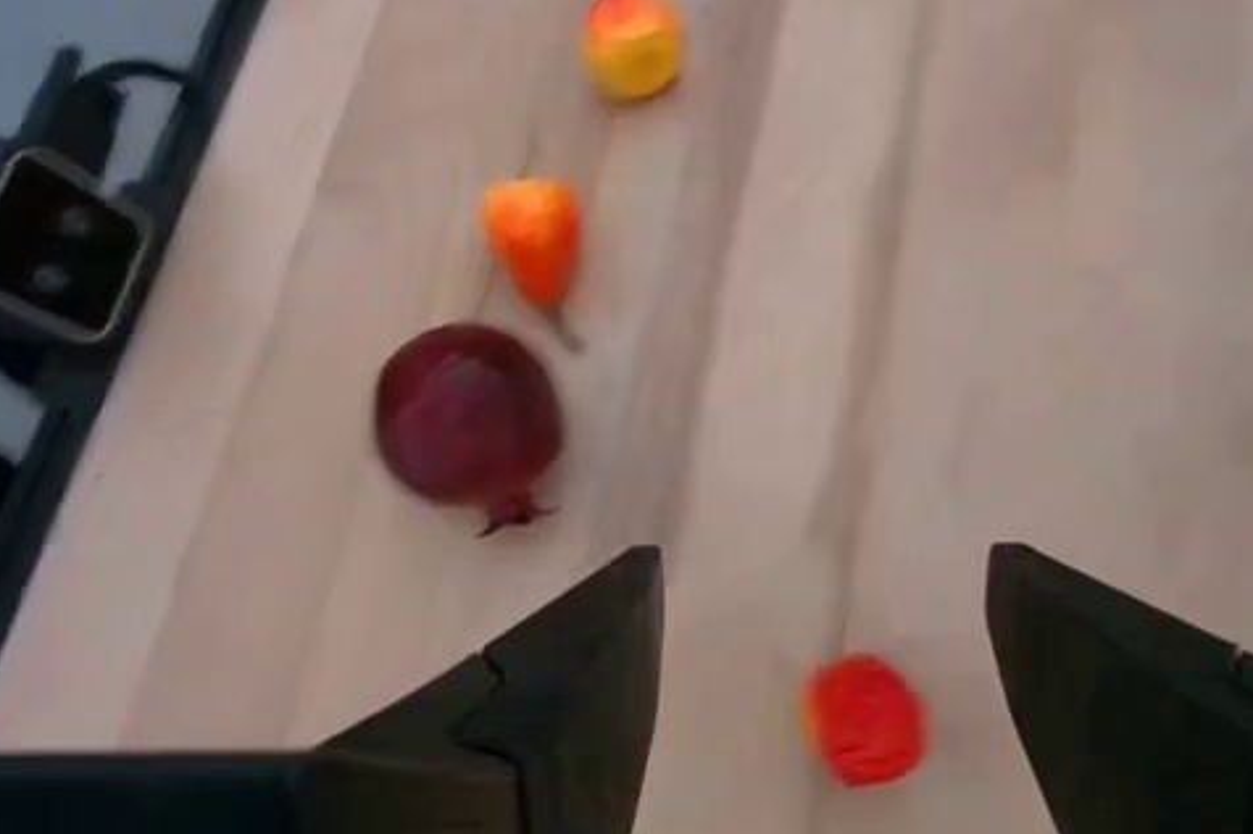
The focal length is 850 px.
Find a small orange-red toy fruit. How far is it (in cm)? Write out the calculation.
Pixel: (862, 703)
Endpoints: (828, 666), (903, 774)
Span in pixels = sqrt((903 - 828)**2 + (774 - 666)**2) = 131 px
Real span ~ 2.9 cm
Depth = focal length * real span / span in pixels = 850 * 2.9 / 131 = 18.8 cm
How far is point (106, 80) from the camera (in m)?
0.26
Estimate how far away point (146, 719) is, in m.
0.23
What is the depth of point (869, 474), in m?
0.23
